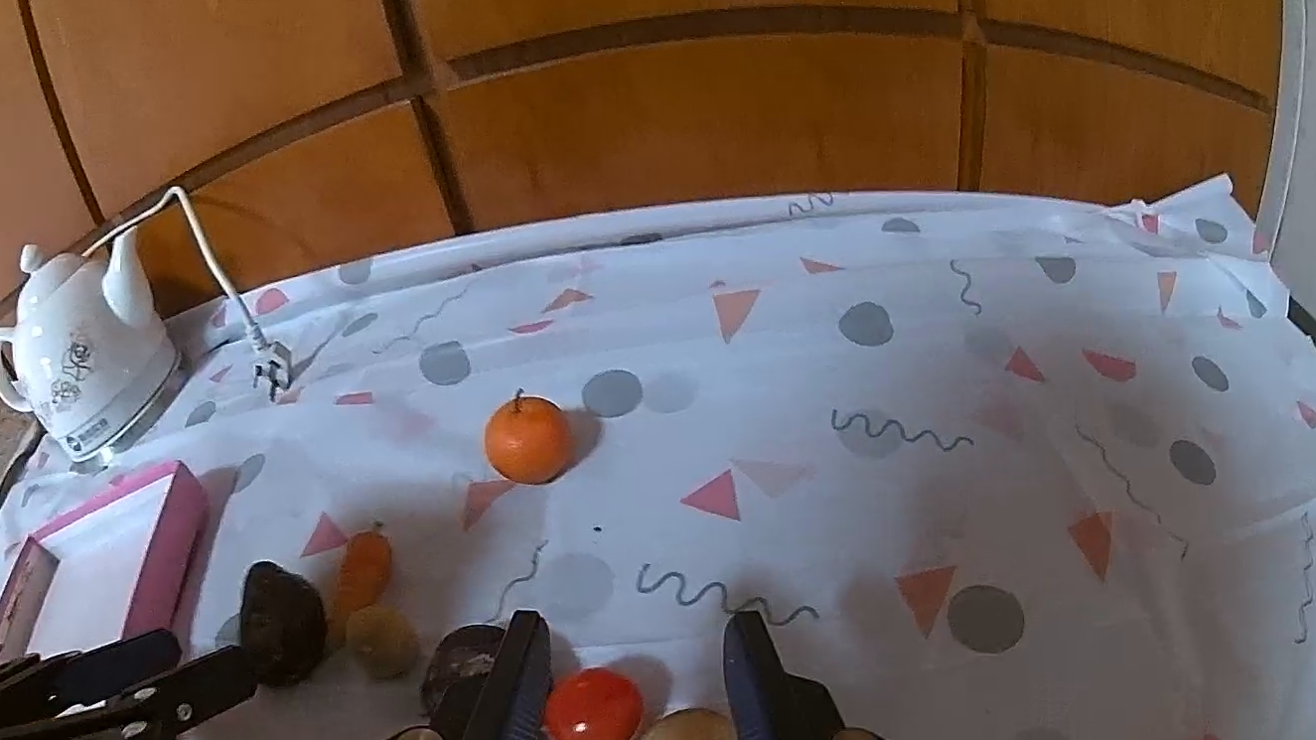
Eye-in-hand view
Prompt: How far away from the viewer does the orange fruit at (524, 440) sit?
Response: Its depth is about 25.9 cm.

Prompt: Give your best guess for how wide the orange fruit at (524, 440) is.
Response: I'd estimate 4.0 cm.

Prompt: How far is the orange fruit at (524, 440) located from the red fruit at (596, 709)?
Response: Somewhere around 12.5 cm.

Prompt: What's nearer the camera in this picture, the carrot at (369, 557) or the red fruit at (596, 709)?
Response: It's the red fruit.

